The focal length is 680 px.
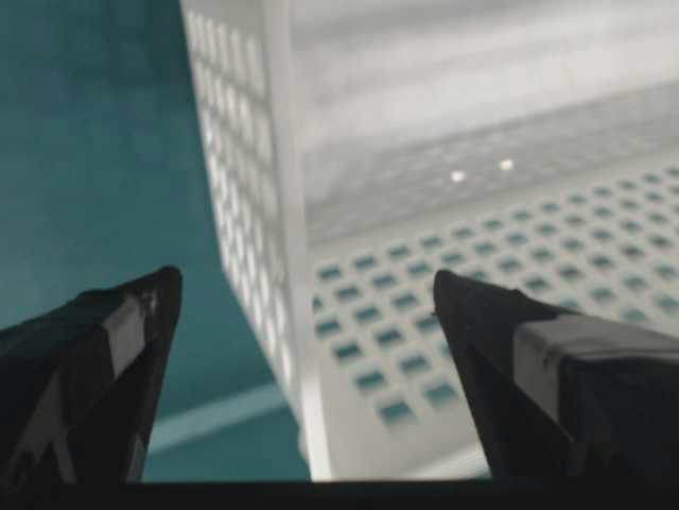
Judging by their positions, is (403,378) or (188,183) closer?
(403,378)

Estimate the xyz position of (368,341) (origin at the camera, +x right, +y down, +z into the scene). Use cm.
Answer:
(1.4, 3.1, 23.1)

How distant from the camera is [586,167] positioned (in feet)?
1.112

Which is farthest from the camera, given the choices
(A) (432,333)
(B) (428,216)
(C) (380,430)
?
(B) (428,216)

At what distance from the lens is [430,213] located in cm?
30.7

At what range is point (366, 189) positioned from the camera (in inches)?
11.38

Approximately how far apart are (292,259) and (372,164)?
0.146 metres

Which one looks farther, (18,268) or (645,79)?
(645,79)

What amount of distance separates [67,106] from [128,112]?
0.020 m

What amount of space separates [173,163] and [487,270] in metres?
0.129

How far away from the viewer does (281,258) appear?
161 mm

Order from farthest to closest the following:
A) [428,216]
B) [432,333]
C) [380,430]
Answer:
[428,216] → [432,333] → [380,430]

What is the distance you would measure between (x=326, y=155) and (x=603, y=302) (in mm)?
120

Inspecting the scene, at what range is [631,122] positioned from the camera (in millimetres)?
342

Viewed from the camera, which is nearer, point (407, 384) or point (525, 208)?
point (407, 384)

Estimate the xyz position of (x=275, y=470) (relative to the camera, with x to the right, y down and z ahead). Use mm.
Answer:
(-25, 104, 321)

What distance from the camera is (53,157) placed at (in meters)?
0.232

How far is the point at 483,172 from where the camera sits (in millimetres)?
312

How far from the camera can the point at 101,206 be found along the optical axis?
24.5 centimetres

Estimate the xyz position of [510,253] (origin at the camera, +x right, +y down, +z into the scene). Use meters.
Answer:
(0.076, 0.001, 0.279)

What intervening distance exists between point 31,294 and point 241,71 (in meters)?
0.132

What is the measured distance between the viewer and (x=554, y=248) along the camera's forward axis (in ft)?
0.924

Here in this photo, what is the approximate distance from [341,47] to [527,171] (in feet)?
0.385
